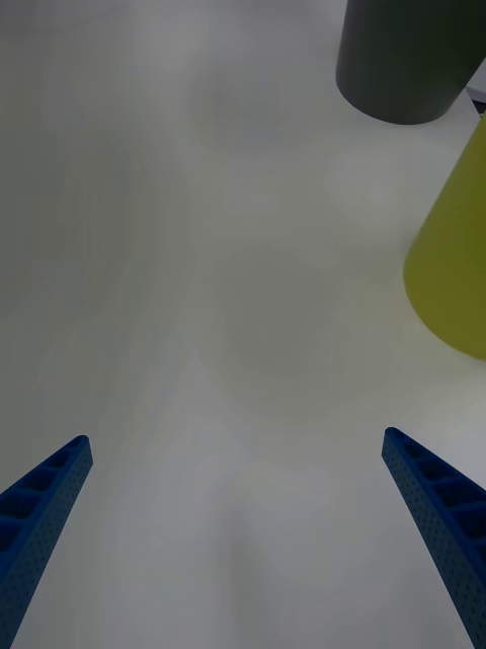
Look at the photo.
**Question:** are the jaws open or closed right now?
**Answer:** they're open

**Question:** How much distance lies between the point near (x=457, y=274) and the point at (x=333, y=216), point to point? Reply in plain English.
**Answer:** That's roughly 159 mm.

**Question:** How far away does the point at (x=416, y=223) sit from the point where this was shot? Reply in plain English.
**Answer:** Roughly 454 mm.

**Question:** The point at (x=374, y=314) or the point near (x=457, y=274): which one is nearer the camera? Reply in plain English.
**Answer:** The point near (x=457, y=274) is nearer.

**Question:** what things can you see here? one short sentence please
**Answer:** a dark grey rounded object, a yellow rounded object and two blue gripper fingers over a pale surface.

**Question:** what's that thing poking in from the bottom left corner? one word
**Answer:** gripper

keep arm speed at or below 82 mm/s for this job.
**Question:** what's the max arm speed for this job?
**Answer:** 82 mm/s

**Question:** Camera-to-point at (x=315, y=588) range? Reply in plain English.
**Answer:** The depth is 288 mm.

